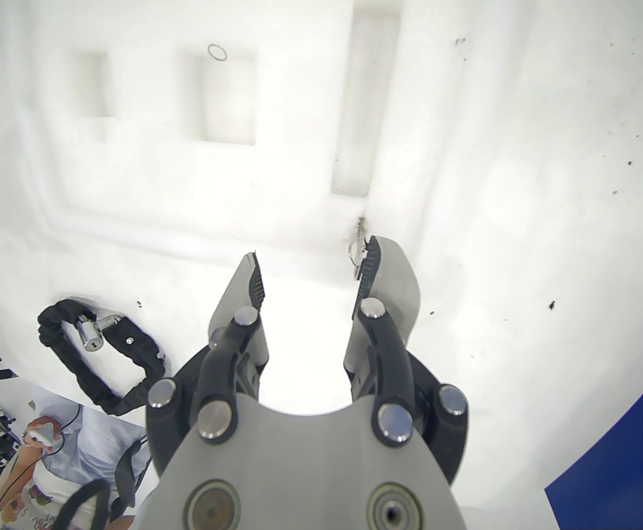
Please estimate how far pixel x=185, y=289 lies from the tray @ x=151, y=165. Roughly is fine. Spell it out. Thirteen centimetres.
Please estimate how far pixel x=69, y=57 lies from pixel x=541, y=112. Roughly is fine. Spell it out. Thirty centimetres.
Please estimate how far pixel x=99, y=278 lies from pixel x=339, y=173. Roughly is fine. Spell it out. Twenty-nine centimetres.
